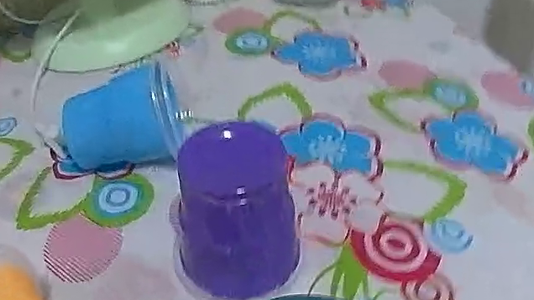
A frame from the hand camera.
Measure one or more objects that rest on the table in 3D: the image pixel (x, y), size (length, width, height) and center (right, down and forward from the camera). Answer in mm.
- purple cup: [238, 240], [58, 52, 80], [-17, 38, 264] mm

